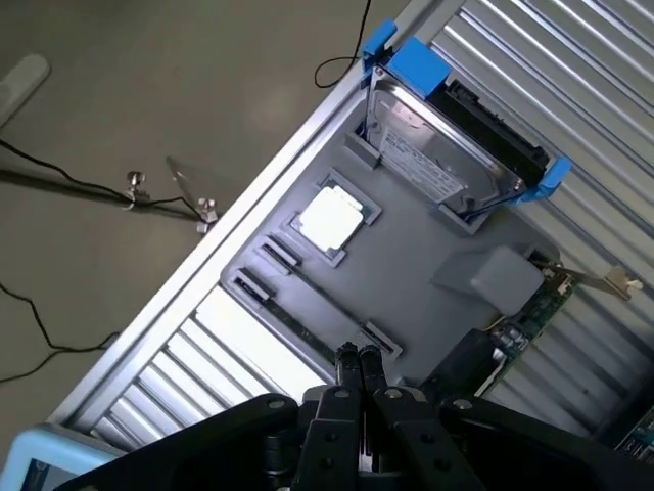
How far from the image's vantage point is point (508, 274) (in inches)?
7.96

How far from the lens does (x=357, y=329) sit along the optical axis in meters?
0.333

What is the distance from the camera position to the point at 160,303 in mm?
361

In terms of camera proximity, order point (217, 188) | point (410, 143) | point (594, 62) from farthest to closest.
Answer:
1. point (217, 188)
2. point (594, 62)
3. point (410, 143)

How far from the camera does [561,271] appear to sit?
0.267 meters

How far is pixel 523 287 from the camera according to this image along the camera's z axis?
20.1 centimetres

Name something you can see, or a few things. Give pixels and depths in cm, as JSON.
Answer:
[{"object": "gray tray", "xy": [419, 262], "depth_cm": 33.9}, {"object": "ram", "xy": [307, 320], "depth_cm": 34.3}, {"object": "green card", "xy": [526, 322], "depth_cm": 26.9}, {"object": "drive", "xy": [429, 154], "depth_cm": 23.8}, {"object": "processor", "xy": [329, 217], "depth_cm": 33.2}]

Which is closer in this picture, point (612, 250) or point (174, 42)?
point (612, 250)

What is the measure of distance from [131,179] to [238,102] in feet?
2.689

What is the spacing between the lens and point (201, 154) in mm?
1284

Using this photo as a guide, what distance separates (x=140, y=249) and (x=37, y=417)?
64.2cm

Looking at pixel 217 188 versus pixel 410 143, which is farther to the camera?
pixel 217 188

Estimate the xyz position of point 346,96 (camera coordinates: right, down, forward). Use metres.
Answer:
(0.018, -0.137, 0.358)

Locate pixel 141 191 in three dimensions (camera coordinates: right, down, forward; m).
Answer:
(-0.265, -0.084, 0.575)

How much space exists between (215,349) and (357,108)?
24.7cm

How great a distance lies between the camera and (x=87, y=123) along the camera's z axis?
1.318m

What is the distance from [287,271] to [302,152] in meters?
0.111

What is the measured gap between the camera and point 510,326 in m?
0.275
